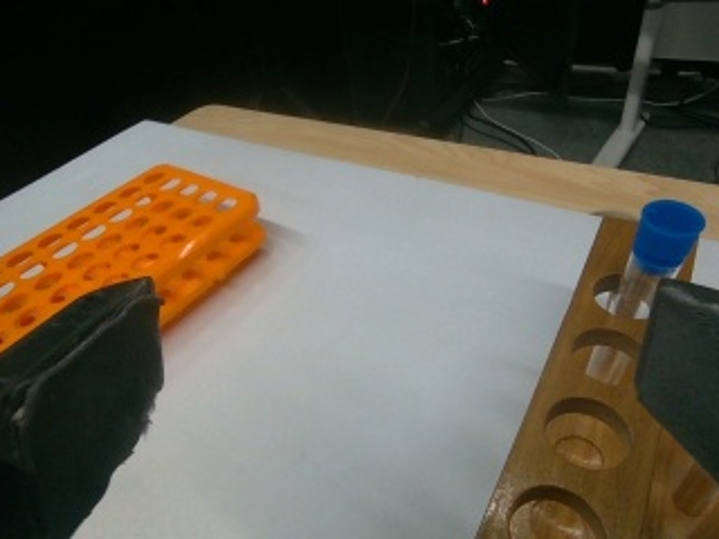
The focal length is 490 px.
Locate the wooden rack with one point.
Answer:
(569,439)

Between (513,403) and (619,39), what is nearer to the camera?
(513,403)

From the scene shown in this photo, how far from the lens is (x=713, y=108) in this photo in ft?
5.307

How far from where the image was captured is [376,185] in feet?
1.362

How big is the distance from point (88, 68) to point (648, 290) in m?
1.281

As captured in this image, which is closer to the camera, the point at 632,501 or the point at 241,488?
the point at 632,501

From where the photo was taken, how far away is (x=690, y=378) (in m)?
0.075

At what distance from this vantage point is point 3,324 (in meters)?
0.274

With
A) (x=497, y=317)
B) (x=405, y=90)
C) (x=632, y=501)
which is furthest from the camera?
(x=405, y=90)

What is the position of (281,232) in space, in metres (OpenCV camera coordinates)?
(-0.062, -0.029, 0.386)

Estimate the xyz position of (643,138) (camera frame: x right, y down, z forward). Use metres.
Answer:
(0.899, -0.416, 1.558)

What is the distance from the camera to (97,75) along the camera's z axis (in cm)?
113.4

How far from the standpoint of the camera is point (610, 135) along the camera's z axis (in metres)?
1.608

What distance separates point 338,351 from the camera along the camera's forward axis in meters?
0.286

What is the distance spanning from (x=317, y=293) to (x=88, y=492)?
0.262m

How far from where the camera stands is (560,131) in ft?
5.490

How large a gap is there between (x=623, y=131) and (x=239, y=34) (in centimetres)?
124.6

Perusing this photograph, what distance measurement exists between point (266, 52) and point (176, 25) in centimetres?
30.4
